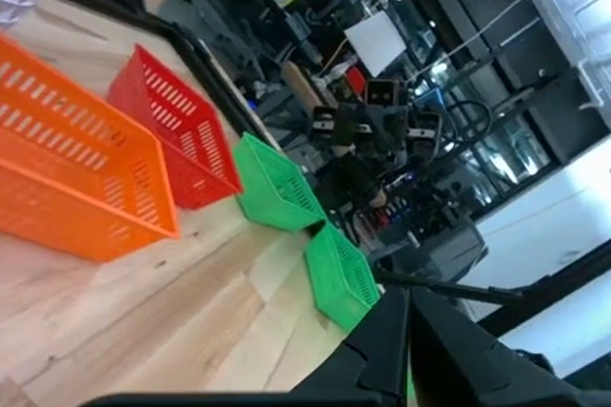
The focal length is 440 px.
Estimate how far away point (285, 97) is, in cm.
217.0
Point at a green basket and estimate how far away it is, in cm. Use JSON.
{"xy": [278, 202], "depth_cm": 55.6}
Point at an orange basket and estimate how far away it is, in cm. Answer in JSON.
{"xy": [14, 191], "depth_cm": 22.4}
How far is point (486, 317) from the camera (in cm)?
80.5
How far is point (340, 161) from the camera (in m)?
0.748
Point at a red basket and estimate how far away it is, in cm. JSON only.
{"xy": [165, 94], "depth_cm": 48.4}
